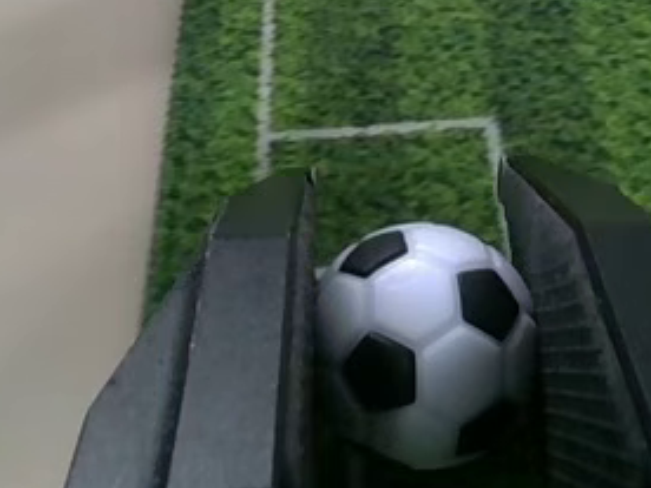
[INFO] pixel [647, 166] z distance from camera (cm): 12
[INFO] pixel [645, 95] camera range (cm): 12
[INFO] farther from camera (pixel [232, 126] vs pixel [557, 406]): pixel [232, 126]
